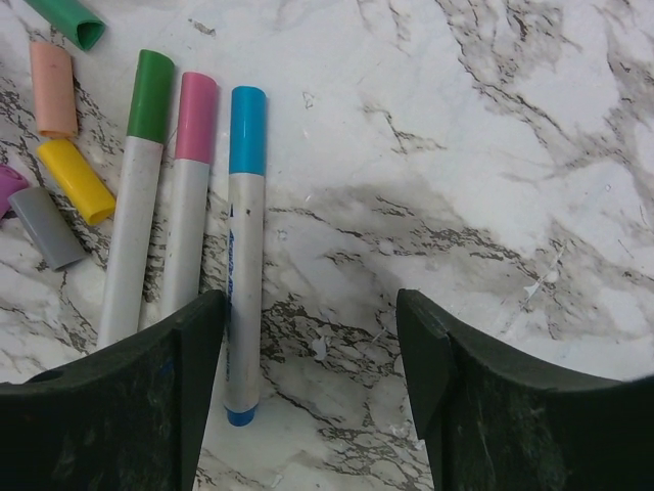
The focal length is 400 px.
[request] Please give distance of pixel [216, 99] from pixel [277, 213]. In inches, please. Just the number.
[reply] 1.9
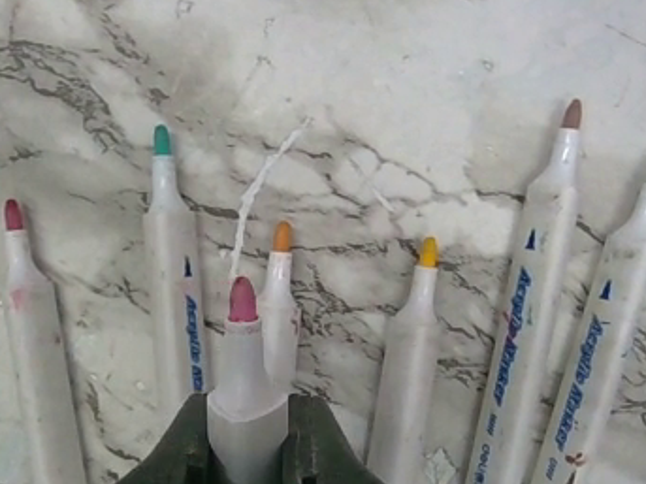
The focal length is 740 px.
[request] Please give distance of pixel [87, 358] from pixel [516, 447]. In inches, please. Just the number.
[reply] 4.2
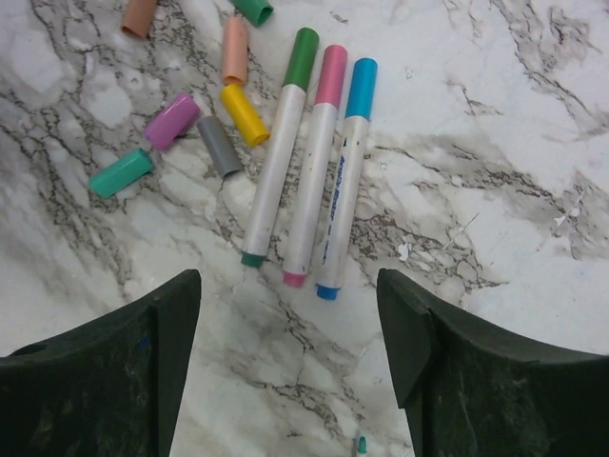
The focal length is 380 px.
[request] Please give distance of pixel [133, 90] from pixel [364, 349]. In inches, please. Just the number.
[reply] 7.2
